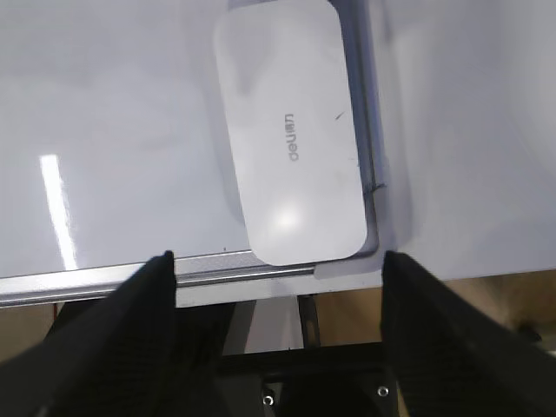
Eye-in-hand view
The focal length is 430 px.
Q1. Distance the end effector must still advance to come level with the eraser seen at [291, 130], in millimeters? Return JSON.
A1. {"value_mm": 100}

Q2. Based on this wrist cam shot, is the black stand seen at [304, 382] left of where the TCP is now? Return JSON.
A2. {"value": false}

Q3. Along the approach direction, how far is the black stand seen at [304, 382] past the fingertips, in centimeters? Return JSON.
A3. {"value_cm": 9.6}

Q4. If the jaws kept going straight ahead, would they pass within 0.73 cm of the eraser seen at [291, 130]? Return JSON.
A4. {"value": false}

